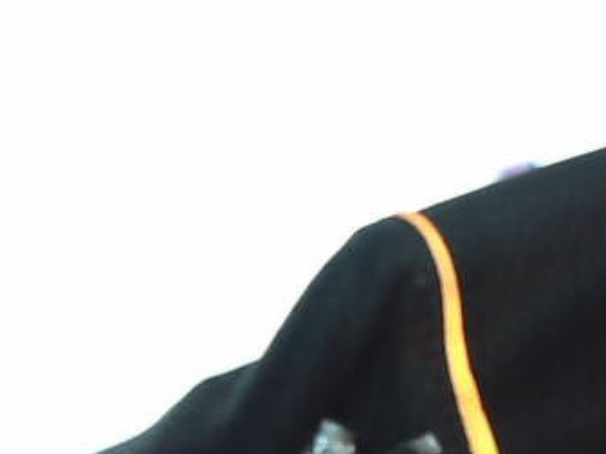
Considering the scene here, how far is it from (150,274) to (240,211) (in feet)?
0.11

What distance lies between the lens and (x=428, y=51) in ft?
0.96

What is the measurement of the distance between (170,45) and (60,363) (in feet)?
0.35

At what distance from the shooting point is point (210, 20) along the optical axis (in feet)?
0.91

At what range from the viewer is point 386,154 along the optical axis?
277 millimetres

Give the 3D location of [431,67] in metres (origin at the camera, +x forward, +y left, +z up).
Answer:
(0.290, -0.046, 0.057)

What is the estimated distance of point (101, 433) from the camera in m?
0.23

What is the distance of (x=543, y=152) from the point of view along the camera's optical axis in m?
0.29

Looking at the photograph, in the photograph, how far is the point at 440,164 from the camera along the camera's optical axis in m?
0.28

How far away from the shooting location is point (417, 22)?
294 millimetres

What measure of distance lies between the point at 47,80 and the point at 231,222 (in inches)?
2.92

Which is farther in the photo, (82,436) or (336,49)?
(336,49)

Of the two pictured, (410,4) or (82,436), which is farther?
(410,4)

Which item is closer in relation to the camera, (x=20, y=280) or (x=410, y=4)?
(x=20, y=280)

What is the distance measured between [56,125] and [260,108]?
0.07 meters

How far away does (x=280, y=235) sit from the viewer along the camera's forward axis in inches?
10.30

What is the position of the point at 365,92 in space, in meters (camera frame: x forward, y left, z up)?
(0.282, -0.022, 0.047)

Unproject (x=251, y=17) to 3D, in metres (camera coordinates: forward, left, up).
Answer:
(0.282, 0.018, 0.073)

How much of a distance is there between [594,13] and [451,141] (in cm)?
8.5

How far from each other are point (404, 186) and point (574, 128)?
0.07 meters

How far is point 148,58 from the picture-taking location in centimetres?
27.0
